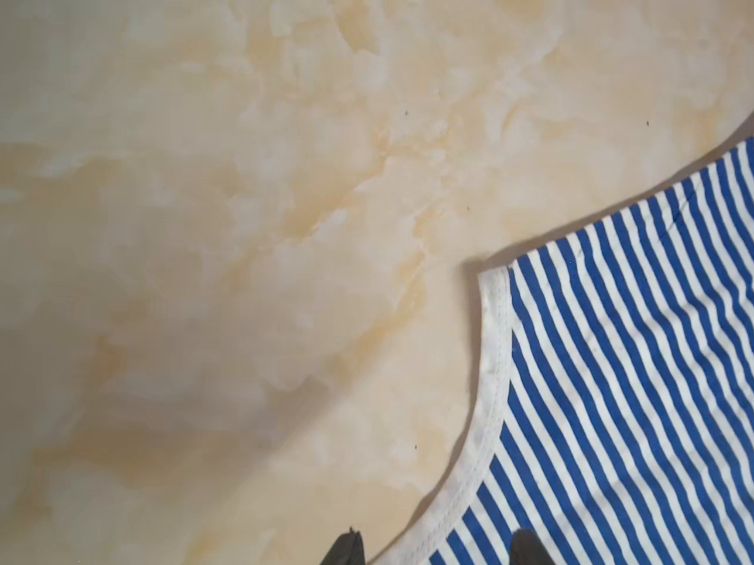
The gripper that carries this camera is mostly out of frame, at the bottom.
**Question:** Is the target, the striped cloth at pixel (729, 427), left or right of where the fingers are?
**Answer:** Right

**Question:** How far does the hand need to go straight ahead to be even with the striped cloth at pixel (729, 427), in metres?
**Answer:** ~0.080m

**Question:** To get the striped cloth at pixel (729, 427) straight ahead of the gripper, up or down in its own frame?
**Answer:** Down

